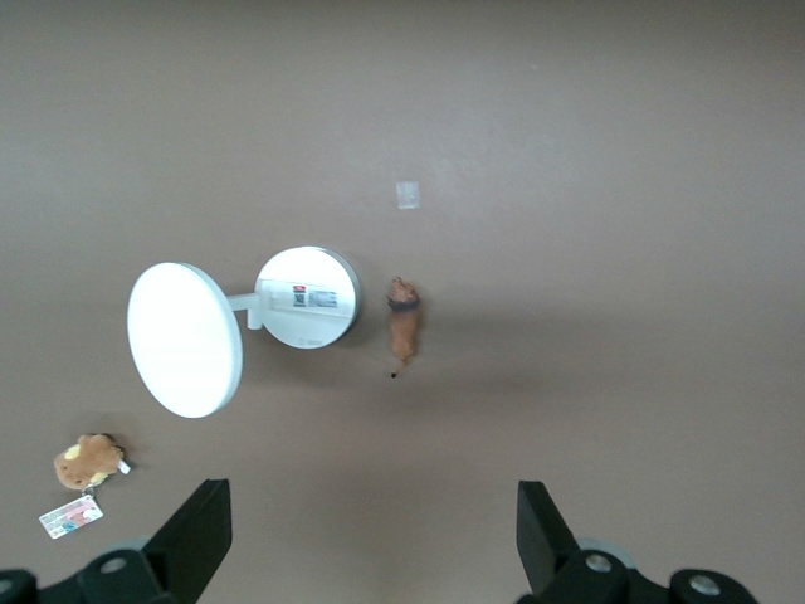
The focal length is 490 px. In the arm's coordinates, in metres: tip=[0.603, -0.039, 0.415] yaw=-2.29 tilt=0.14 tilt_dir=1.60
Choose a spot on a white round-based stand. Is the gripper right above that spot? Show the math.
White round-based stand: pixel (185, 345)
Where the gripper would land: (434, 294)
Offset right in the image: about -0.171 m
Offset up in the image: about 0.001 m
Image right, in the arm's axes = (cos(yaw), sin(yaw)) = (cos(-2.29), sin(-2.29)) = (-0.659, -0.752)
Image up, in the arm's axes = (-sin(yaw), cos(yaw)) = (0.752, -0.659)
Move = offset right * image right + offset up * image up = -0.171 * (-0.659, -0.752) + 0.001 * (0.752, -0.659) = (0.113, 0.128) m
New position = tip + move = (0.603, -0.039) + (0.113, 0.128) = (0.716, 0.089) m
Distance to move = sqrt(0.113^2 + 0.128^2) = 0.171 m
Lined up (within 0.02 m)? 0.171 >= 0.02, so no
